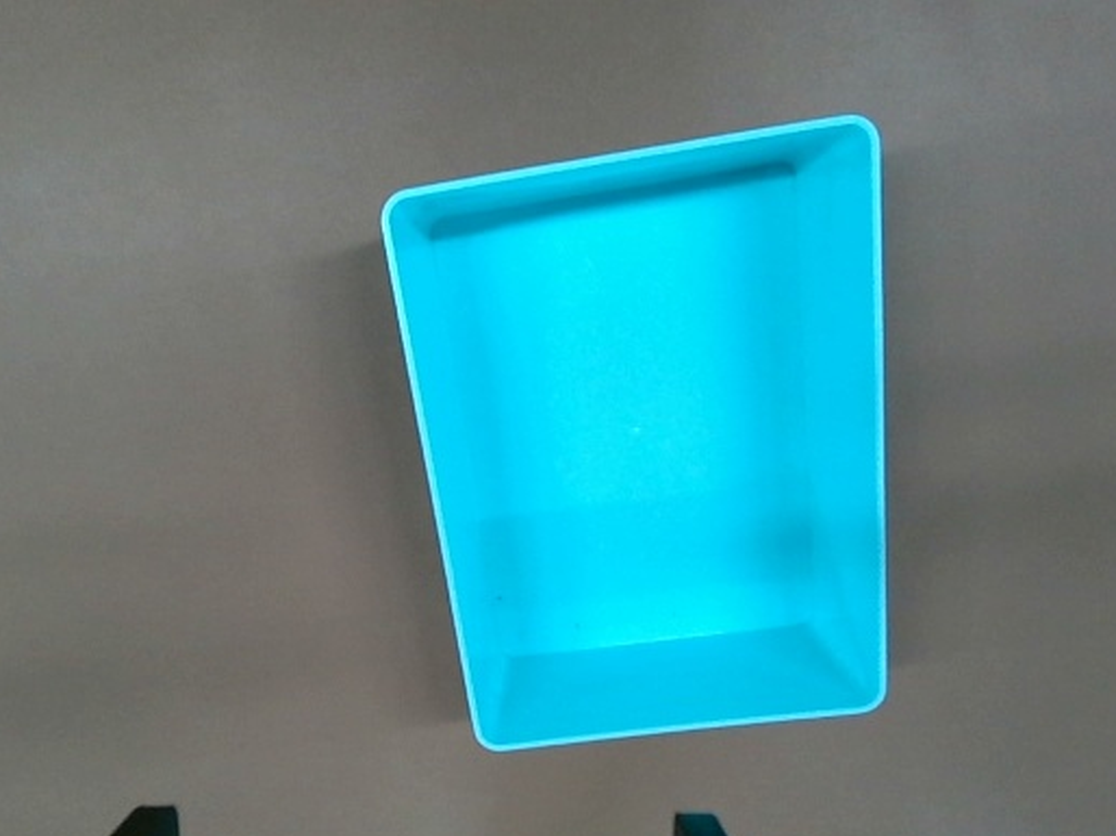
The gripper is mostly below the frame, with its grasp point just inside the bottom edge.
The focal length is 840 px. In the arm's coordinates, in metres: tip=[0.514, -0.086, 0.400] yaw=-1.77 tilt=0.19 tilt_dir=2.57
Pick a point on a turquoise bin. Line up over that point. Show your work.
Turquoise bin: pixel (645, 328)
Where the gripper would land: (509, 435)
Error right in the image: about 0.084 m
Error up in the image: about 0.068 m
Image right, in the arm's axes = (cos(yaw), sin(yaw)) = (cos(-1.77), sin(-1.77)) = (-0.198, -0.980)
Image up, in the arm's axes = (-sin(yaw), cos(yaw)) = (0.980, -0.198)
Move = error right * image right + error up * image up = 0.084 * (-0.198, -0.980) + 0.068 * (0.980, -0.198) = (0.050, -0.096) m
Target = tip + move = (0.514, -0.086) + (0.050, -0.096) = (0.564, -0.182) m
Distance to move = sqrt(0.050^2 + (-0.096)^2) = 0.108 m
Lined up before moving (within 0.02 m)? 0.108 >= 0.02, so no
